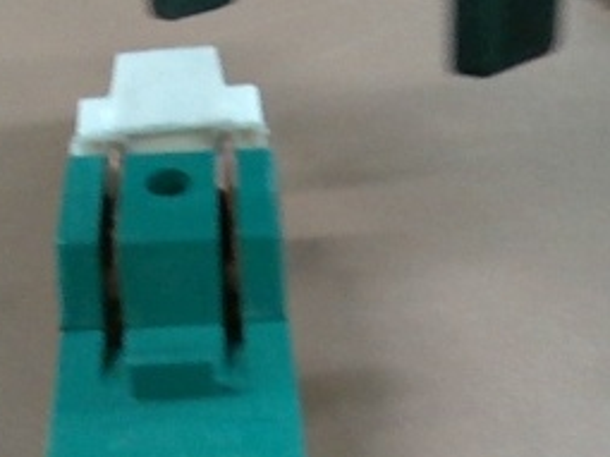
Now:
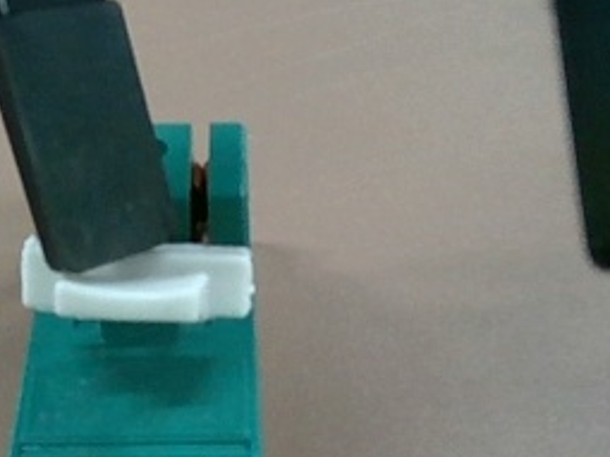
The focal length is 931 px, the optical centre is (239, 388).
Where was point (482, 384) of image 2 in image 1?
[532, 415]
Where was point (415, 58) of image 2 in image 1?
[437, 51]
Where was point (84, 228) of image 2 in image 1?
moved
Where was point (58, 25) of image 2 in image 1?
moved
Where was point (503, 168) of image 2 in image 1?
[539, 171]
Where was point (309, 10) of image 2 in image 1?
[323, 2]
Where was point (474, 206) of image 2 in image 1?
[511, 215]
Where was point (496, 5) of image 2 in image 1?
out of view
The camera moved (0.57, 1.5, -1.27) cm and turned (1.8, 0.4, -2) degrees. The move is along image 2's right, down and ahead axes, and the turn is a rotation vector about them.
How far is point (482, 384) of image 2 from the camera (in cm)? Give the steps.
In image 1: (532, 415)
Lens distortion: small
Without the rotation = (532, 415) rotated by (-1.8, -0.4, 2) degrees = (524, 454)
Disparity in y = 454 − 384 = 70 px
Pixels from centre = 454 − 388 = 66 px
Depth = (focal length × move down − pixels from centre × move ahead) ÷ disparity = (931 × 1.5 − 66 × (-1.27)) ÷ 70 = (1396.5 − (-83.82)) ÷ 70 = 1480.32 ÷ 70 = 21.1 cm
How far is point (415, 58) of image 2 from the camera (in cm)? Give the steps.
In image 1: (437, 51)
Lens distortion: small
Without the rotation = (437, 51) rotated by (-1.8, -0.4, 2) degrees = (439, 91)
Disparity in y = 91 − 58 = 33 px
Pixels from centre = 91 − 388 = -297 px
Depth = (focal length × move down − pixels from centre × move ahead) ÷ disparity = (931 × 1.5 − (-297) × (-1.27)) ÷ 33 = (1396.5 − 377.19) ÷ 33 = 1019.31 ÷ 33 = 30.9 cm
